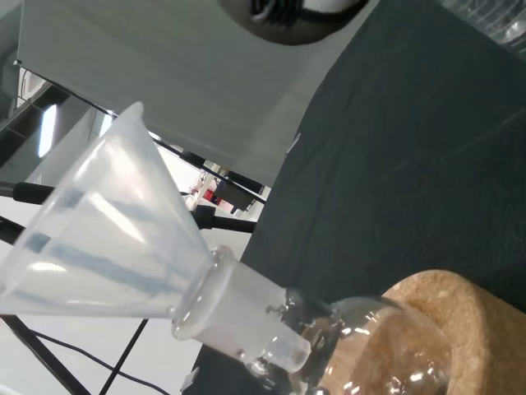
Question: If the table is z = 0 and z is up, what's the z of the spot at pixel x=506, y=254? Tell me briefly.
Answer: Measured up from the table, the spot at pixel x=506, y=254 is at 0mm.

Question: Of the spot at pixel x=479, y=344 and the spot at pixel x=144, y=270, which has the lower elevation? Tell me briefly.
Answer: The one that's lower is the spot at pixel x=479, y=344.

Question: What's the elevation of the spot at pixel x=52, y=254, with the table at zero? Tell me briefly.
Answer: The spot at pixel x=52, y=254 is 122mm above the table.

